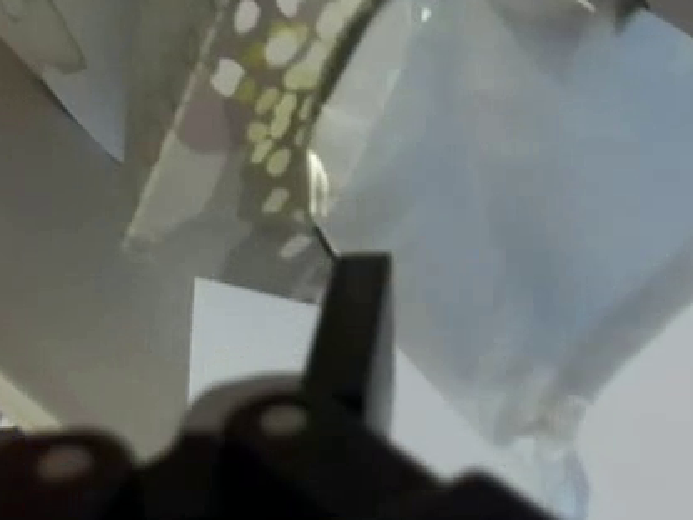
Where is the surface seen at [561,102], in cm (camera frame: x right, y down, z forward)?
(3.9, -2.8, 21.7)

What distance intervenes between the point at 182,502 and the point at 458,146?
12.3 cm

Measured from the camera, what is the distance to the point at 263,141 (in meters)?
0.240

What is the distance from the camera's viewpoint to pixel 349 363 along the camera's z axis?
13.1cm

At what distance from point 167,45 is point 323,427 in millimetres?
159

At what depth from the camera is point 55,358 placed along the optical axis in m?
0.349

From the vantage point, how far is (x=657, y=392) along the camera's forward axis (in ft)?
1.809

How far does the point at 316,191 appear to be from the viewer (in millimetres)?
247

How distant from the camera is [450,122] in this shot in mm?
227

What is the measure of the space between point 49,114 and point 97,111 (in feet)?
0.058

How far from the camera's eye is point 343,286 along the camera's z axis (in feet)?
0.483

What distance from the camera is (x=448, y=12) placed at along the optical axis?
0.227 metres

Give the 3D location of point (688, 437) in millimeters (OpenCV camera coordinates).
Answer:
(161, 83, 569)

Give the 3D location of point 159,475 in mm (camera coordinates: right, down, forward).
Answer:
(-17, 20, 120)

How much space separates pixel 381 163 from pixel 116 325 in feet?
0.571

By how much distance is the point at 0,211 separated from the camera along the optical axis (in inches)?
14.31
